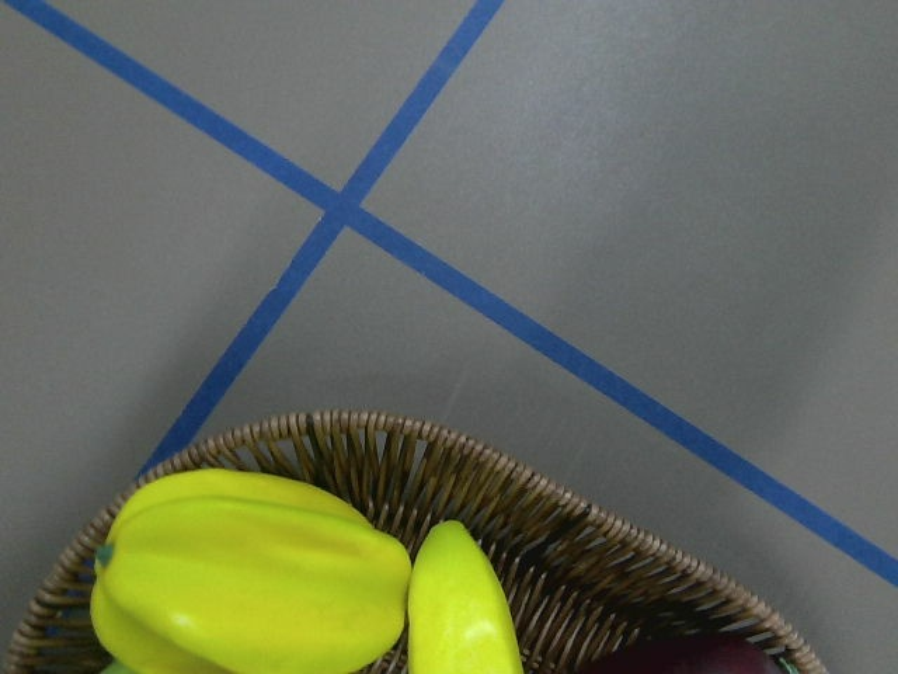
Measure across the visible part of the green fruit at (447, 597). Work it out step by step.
True size ≈ 3.3 cm
Edges: (409, 597), (504, 597)
Apparent size = 504 - 409 = 95 px
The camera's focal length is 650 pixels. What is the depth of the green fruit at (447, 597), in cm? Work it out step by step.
Distance = focal length × true size / apparent size = 650 × 3.3 / 95 = 22.6 cm
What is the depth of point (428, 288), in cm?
27.6
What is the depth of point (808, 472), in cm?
27.8
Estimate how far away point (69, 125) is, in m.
0.272
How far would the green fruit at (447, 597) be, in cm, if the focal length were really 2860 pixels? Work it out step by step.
Distance = focal length × true size / apparent size = 2860 × 3.3 / 95 = 99.3 cm
